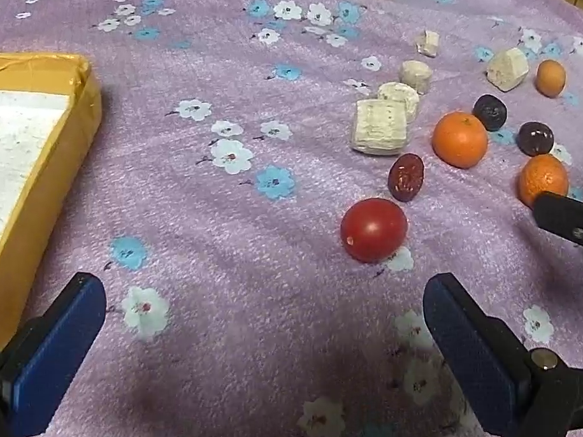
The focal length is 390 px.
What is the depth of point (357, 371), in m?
0.136
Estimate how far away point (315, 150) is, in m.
0.217
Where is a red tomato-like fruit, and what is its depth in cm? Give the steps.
Location: (373, 227)
Edge pixels: (343, 244), (403, 214)
Apparent size = sqrt((403 - 343)**2 + (244 - 214)**2) = 67 px
Physical size ~ 2.9 cm
Distance = focal length * physical size / apparent size = 390 * 2.9 / 67 = 16.9 cm
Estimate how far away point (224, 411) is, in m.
0.125
